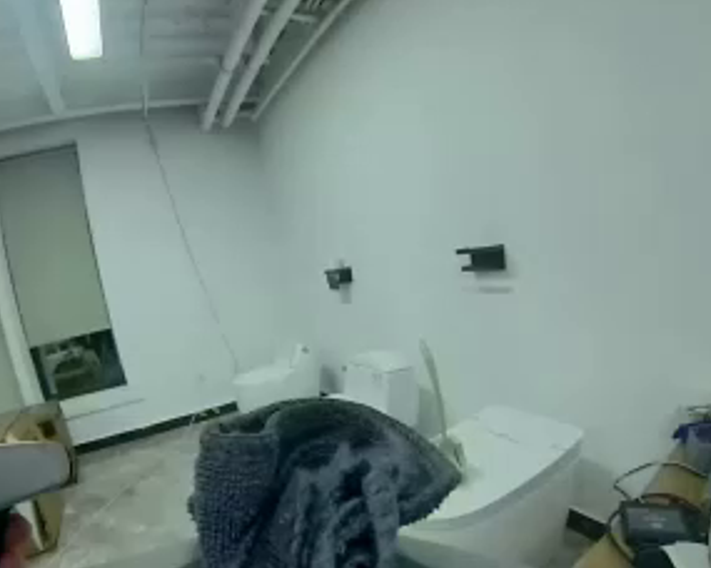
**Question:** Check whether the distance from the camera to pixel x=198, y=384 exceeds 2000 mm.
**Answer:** Yes.

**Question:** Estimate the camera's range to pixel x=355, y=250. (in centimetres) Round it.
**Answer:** 239 cm from the camera.

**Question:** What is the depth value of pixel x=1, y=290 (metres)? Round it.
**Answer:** 2.24 m or so.

